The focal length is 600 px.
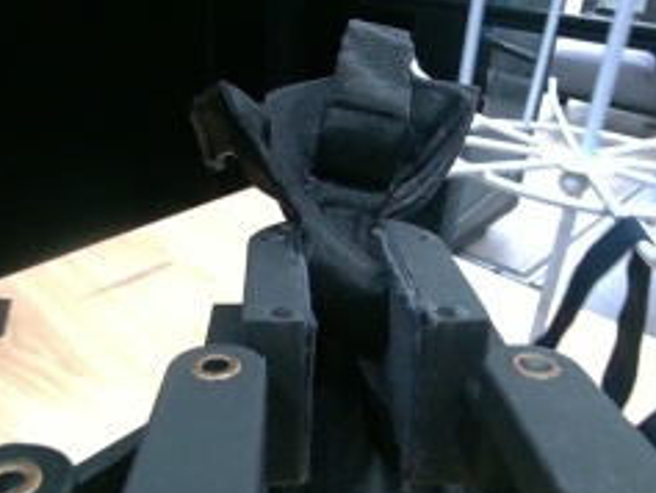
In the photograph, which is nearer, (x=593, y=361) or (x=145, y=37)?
(x=593, y=361)

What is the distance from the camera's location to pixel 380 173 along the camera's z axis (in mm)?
127

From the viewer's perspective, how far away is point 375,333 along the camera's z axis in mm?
99

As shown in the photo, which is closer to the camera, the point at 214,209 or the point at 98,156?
the point at 214,209

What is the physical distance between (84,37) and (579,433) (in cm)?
119.8

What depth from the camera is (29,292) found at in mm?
468

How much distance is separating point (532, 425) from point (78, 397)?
0.364 m

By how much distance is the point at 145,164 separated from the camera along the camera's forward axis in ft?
4.249

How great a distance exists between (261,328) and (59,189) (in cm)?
118.7

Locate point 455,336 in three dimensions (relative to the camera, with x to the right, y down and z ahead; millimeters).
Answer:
(17, 12, 80)

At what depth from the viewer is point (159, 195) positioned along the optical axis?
135.0cm

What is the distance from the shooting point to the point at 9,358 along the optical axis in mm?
397

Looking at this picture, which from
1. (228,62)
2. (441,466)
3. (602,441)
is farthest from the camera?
(228,62)

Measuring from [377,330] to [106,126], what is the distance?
1203 mm

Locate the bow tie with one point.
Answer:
(350,231)

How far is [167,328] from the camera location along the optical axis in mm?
441

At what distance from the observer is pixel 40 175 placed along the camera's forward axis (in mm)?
1099

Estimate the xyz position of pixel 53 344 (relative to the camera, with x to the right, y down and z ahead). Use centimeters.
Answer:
(-19.5, 7.0, 41.4)
